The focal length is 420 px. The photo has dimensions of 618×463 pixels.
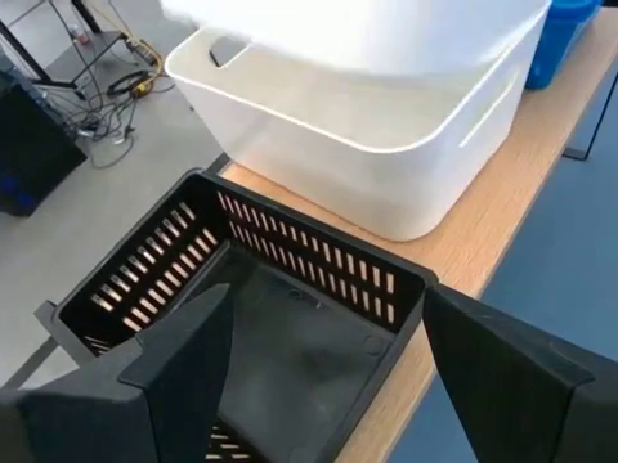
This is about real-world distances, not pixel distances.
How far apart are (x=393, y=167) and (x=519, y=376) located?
0.393ft

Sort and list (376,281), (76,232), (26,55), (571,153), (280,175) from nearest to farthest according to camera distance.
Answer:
(376,281)
(280,175)
(571,153)
(76,232)
(26,55)

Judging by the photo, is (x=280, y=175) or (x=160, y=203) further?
(x=280, y=175)

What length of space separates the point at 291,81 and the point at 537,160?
0.169 m

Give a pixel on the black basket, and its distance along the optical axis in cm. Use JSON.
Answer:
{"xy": [260, 283], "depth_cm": 24.2}

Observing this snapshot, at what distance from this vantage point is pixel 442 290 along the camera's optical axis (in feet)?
0.334

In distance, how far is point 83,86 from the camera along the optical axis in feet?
8.550

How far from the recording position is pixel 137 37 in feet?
9.056

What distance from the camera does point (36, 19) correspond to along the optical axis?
10.704 ft

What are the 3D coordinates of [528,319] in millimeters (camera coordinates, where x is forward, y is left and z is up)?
(344, -178, -72)

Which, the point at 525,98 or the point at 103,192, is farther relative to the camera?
the point at 103,192

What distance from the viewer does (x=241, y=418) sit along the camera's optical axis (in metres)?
0.202

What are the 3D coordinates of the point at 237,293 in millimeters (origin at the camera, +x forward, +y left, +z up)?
(242, 42, -36)

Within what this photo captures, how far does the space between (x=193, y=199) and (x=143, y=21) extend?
323.1 cm

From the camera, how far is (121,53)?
2.722 m

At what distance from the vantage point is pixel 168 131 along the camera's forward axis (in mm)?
2151

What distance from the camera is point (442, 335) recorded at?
0.319 feet
